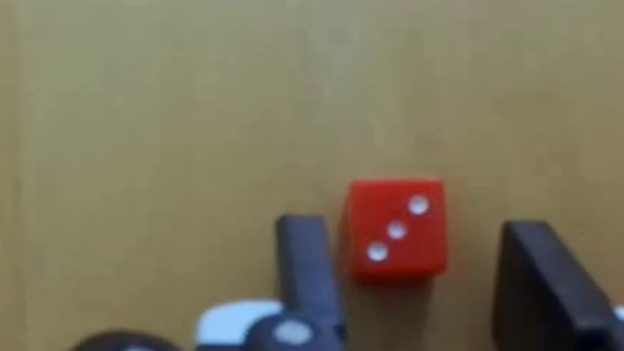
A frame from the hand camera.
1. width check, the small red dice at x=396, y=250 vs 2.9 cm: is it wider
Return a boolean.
false
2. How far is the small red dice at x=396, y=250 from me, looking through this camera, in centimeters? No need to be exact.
17
